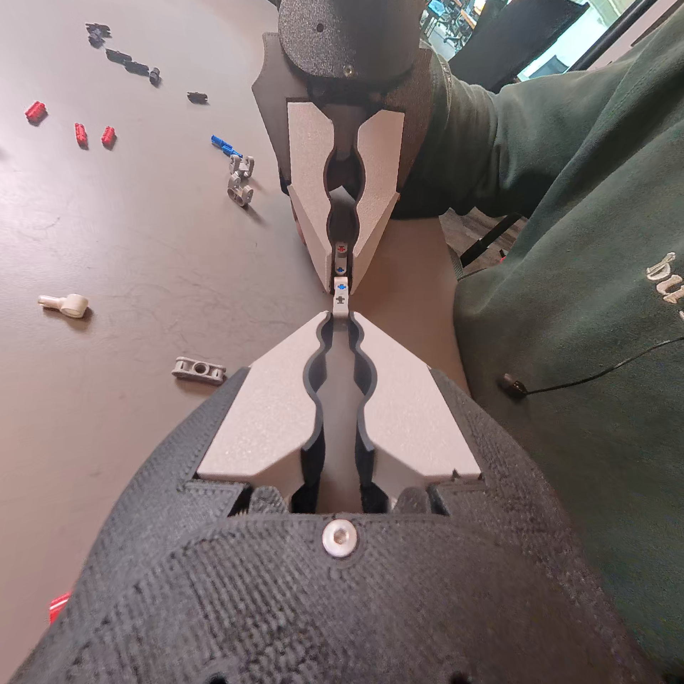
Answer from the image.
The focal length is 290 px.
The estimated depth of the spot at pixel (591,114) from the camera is 252 millimetres.
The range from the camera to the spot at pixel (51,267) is 136 millimetres.
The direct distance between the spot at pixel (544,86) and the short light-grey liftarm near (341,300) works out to 321 millimetres.
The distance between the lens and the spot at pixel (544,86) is 276 millimetres.
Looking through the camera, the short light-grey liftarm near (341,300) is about 154 millimetres away.
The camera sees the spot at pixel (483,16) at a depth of 2271 millimetres.
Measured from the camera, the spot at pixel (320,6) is 142 millimetres away.
